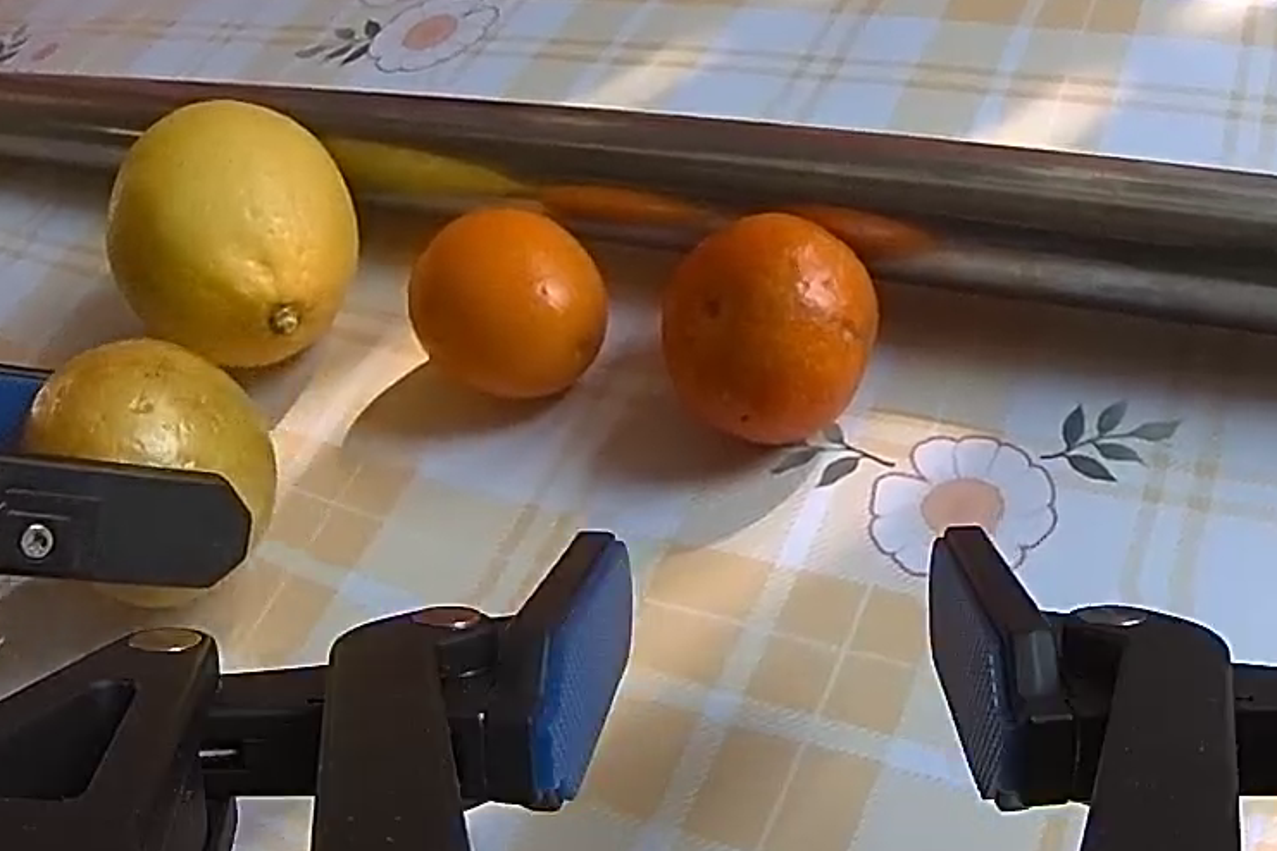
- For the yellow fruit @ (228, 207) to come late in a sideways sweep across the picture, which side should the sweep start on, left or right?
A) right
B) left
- A
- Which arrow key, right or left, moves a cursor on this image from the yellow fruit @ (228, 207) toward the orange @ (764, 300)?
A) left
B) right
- B
